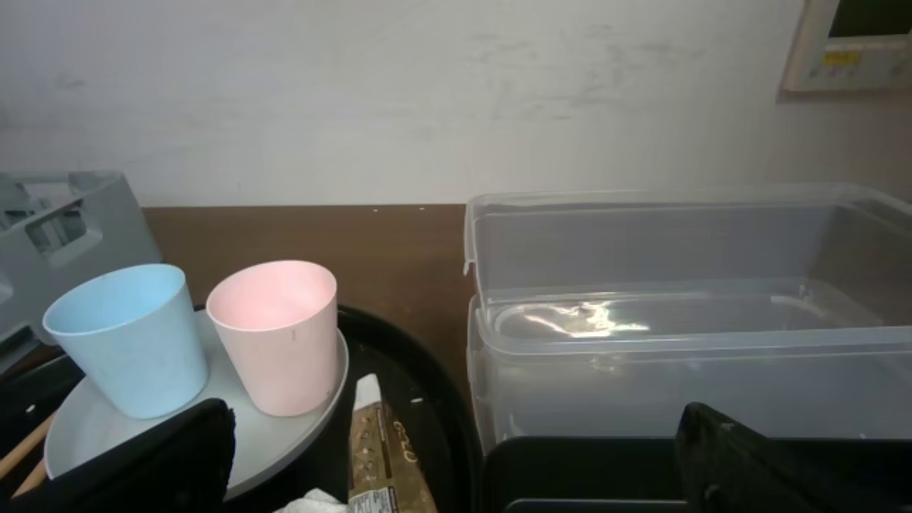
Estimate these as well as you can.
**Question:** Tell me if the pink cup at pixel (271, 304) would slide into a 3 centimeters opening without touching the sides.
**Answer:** No

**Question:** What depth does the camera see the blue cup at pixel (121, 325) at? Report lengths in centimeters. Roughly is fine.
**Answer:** The depth is 26 centimeters.

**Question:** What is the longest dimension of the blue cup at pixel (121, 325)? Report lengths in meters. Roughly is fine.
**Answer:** Somewhere around 0.10 meters.

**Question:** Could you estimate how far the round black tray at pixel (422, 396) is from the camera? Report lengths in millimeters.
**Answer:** The round black tray at pixel (422, 396) sits about 322 millimeters away.

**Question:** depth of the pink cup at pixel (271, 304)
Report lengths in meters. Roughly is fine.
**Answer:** Approximately 0.32 meters.

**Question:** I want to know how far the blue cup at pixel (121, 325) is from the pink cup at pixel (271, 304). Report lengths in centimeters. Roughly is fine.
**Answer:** Roughly 9 centimeters in a straight line.

